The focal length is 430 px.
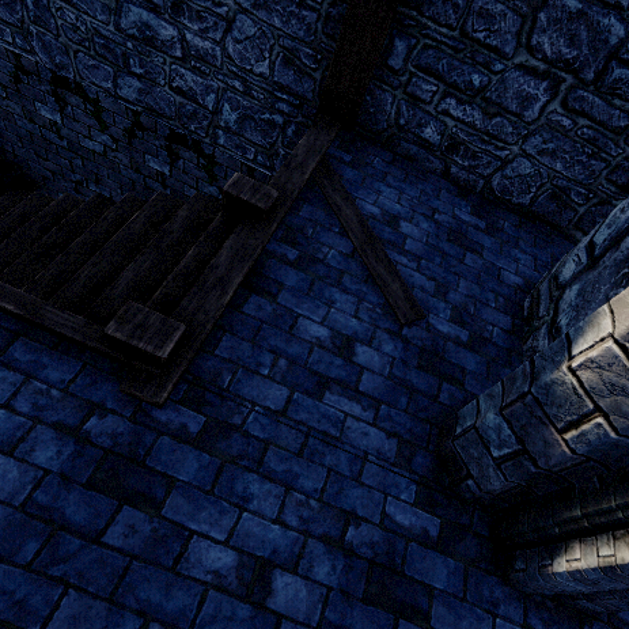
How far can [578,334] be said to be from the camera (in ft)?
6.03

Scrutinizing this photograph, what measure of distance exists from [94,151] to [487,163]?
508 cm

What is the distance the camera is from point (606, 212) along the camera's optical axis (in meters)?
4.28

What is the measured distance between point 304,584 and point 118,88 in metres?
5.51

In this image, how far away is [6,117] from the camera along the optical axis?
20.5ft

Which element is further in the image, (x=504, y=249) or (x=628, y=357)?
(x=504, y=249)

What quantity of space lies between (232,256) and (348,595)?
222 centimetres

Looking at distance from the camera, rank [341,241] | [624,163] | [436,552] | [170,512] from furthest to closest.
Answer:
[624,163] > [341,241] > [436,552] > [170,512]

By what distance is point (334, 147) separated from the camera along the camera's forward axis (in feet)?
14.3

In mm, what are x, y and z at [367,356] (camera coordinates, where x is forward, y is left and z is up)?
(3036, -384, -299)

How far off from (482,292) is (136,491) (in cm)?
302

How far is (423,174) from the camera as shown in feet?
14.8

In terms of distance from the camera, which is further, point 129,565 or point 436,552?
point 436,552

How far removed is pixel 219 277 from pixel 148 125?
3.51 meters

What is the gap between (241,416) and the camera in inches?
101

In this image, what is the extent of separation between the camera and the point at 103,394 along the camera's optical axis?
2443 mm

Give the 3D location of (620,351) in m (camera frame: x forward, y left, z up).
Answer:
(1.59, -1.17, -0.14)

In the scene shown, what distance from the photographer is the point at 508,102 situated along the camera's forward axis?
154 inches

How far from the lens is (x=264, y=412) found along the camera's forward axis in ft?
8.58

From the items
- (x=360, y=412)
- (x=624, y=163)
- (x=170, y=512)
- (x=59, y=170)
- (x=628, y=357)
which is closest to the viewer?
(x=628, y=357)

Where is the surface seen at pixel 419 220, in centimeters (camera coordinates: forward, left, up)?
(406, -100, 88)

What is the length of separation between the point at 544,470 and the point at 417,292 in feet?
5.81

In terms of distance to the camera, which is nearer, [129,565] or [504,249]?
[129,565]
